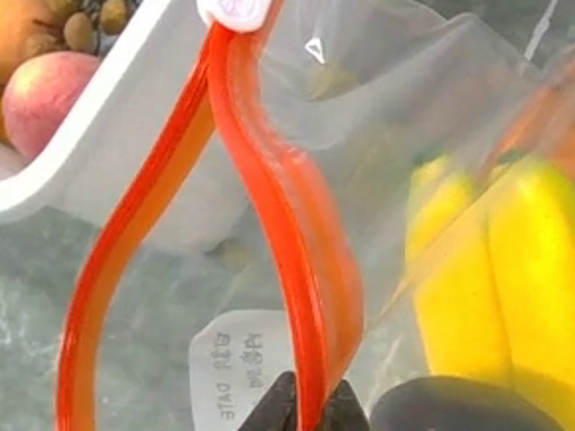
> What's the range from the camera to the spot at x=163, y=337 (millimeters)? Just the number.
470
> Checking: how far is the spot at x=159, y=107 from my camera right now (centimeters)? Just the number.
36.9
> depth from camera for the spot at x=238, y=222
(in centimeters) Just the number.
46.4
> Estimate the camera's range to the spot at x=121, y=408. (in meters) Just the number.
0.466
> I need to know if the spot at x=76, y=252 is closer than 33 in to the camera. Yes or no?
yes
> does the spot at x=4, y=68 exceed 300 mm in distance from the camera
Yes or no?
yes
